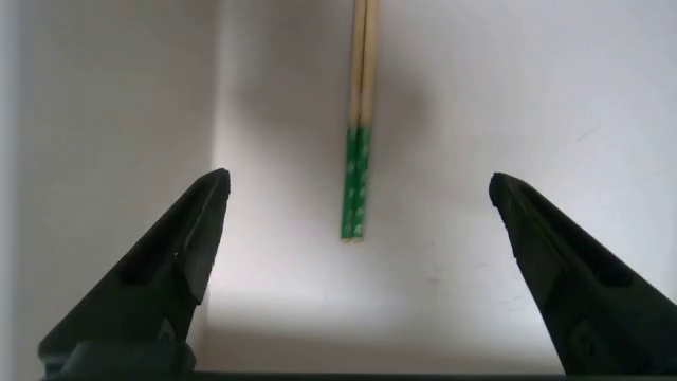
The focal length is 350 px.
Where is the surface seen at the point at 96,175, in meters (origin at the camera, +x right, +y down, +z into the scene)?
(-0.091, -0.005, 0.130)

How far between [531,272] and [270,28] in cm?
20.1

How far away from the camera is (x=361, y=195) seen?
8.87 inches

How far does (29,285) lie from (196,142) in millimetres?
111

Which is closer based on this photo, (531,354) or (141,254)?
(141,254)

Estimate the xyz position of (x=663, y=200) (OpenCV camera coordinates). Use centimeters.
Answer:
(20.5, 0.7, 21.4)

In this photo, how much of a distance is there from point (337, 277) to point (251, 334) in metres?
0.073

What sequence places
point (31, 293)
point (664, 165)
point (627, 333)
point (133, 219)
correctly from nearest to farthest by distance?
point (627, 333) → point (31, 293) → point (133, 219) → point (664, 165)

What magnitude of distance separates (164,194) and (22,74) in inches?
3.26

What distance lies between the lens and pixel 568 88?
0.211 meters

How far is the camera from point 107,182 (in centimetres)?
13.6

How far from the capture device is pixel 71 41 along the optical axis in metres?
0.114

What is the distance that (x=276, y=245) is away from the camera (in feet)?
0.769

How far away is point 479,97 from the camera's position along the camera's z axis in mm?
217

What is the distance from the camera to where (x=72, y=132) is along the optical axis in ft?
0.387

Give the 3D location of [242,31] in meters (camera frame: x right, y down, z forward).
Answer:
(-0.060, -0.101, 0.220)

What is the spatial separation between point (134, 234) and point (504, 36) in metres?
0.232

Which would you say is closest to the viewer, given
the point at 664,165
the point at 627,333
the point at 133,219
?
the point at 627,333

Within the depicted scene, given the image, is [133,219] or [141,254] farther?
[133,219]

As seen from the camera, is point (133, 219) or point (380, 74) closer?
point (133, 219)

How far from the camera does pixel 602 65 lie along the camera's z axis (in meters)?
0.208

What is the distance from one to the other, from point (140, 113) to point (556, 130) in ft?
0.766

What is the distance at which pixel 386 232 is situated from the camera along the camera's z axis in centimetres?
23.2
